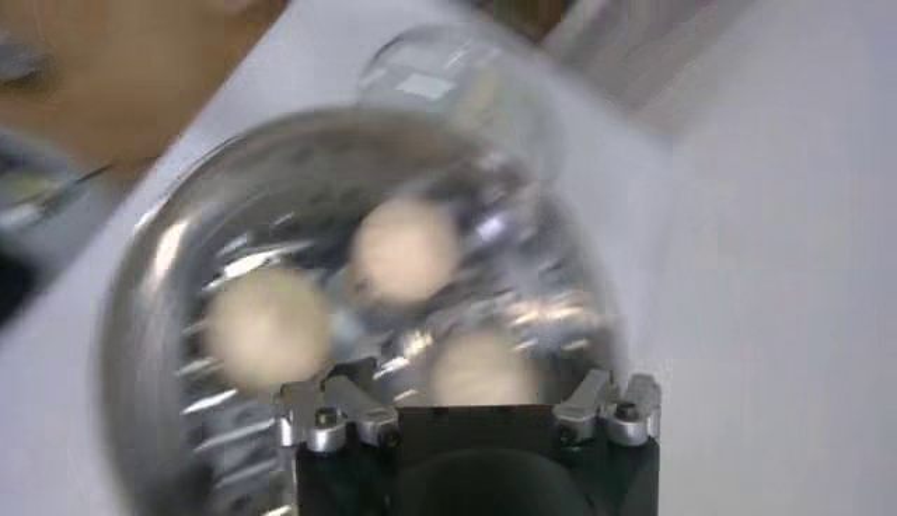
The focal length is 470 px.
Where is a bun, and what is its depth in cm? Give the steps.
Position in the image: (405, 250)
Edges: (363, 279), (450, 219)
Apparent size = √((450 - 363)² + (279 - 219)²) = 106 px
Physical size ≈ 8.0 cm
Distance from the camera = focal length × physical size / apparent size = 470 × 8.0 / 106 = 35.5 cm
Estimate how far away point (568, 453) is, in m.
0.139
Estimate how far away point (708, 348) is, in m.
0.658
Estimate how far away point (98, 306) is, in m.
0.399
